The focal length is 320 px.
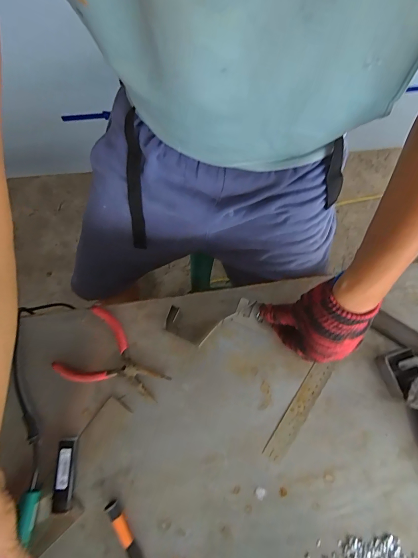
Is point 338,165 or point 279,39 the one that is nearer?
point 279,39

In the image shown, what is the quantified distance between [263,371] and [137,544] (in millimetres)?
252

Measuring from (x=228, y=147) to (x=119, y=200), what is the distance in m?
0.238

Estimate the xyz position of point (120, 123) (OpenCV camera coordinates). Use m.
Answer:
(-0.128, -0.225, 0.459)

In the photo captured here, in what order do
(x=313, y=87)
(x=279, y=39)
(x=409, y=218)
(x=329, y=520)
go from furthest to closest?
1. (x=329, y=520)
2. (x=409, y=218)
3. (x=313, y=87)
4. (x=279, y=39)

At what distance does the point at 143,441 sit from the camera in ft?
1.329

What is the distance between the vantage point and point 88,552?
37.4 cm

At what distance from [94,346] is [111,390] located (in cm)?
6.3

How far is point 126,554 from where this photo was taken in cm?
36.9

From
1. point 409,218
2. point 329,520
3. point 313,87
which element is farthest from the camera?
point 329,520

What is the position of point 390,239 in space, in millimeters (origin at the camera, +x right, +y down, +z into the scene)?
(176, -39, 308)

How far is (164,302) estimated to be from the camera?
1.524ft

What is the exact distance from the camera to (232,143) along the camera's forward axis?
13.50 inches

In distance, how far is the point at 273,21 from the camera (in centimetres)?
21.5

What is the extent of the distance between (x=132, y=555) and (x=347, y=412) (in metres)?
0.312

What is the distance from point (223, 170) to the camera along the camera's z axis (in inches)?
16.59

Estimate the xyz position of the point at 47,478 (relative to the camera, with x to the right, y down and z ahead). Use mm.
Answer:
(-202, 249, 396)

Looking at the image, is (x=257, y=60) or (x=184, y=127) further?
(x=184, y=127)

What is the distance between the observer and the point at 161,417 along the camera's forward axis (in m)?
0.414

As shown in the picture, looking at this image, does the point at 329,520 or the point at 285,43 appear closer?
the point at 285,43

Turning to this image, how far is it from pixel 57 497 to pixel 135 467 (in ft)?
0.316

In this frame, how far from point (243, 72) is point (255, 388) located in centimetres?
35.7

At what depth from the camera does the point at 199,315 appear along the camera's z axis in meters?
0.457
